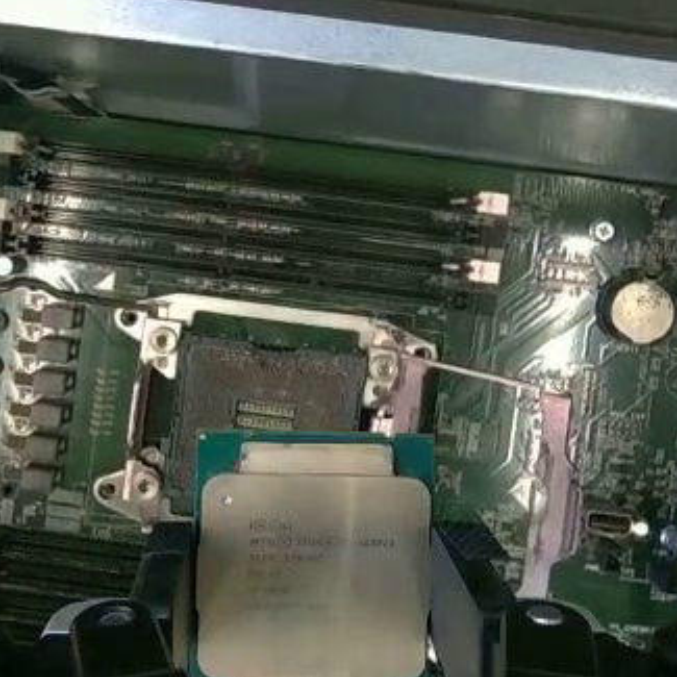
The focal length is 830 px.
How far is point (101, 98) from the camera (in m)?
0.260
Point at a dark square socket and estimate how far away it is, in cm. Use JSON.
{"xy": [263, 398], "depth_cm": 26.3}
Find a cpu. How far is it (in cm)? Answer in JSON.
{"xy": [313, 571], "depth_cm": 15.2}
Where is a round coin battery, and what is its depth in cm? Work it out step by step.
Location: (636, 309)
Endpoints: (598, 312), (675, 312)
Size in the image = 675 - 598 = 77 px
True size ≈ 2.4 cm
Depth = focal length * true size / size in the image = 830 * 2.4 / 77 = 25.9 cm
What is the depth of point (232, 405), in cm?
26.3
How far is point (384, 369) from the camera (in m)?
0.260
